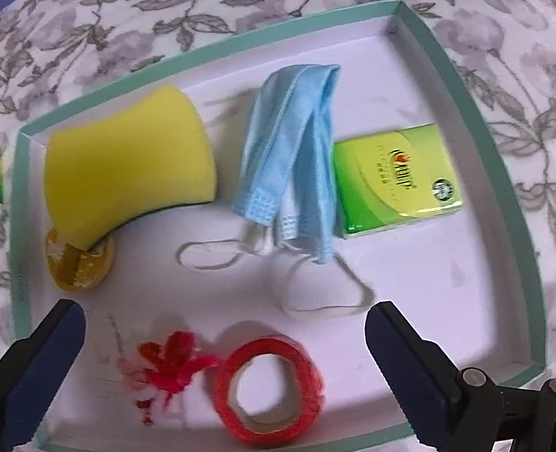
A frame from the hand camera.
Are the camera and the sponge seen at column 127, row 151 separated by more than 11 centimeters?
Yes

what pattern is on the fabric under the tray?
grey floral print

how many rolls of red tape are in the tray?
There is one roll of red tape.

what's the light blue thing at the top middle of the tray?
It's a crumpled face mask with white ear loops.

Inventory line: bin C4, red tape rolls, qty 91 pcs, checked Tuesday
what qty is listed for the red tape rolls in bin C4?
91 pcs

